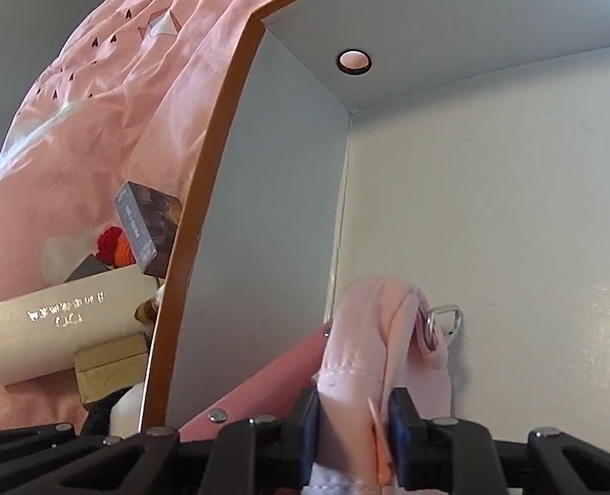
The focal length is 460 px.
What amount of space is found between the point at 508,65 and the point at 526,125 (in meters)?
0.051

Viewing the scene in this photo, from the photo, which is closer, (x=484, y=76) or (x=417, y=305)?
(x=417, y=305)

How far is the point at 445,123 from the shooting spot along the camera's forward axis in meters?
0.278

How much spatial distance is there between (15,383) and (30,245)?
130mm

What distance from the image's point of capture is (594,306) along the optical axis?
19.0 cm

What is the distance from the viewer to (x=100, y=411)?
238mm

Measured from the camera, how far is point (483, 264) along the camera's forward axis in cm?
23.2

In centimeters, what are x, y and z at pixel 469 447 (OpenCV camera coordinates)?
(3.0, 3.7, 7.6)

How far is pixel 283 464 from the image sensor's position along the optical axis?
0.084 metres

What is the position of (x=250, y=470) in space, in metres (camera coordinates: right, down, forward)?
(-0.010, 0.037, 0.071)

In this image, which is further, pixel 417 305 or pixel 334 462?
pixel 417 305

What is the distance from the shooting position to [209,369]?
0.198 meters

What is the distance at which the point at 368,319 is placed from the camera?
12.5cm

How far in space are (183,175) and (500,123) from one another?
0.829ft

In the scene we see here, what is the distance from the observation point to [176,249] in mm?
198

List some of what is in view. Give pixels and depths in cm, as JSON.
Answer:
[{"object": "pink bag", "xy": [363, 362], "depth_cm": 11.7}]

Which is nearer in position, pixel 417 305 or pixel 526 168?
pixel 417 305
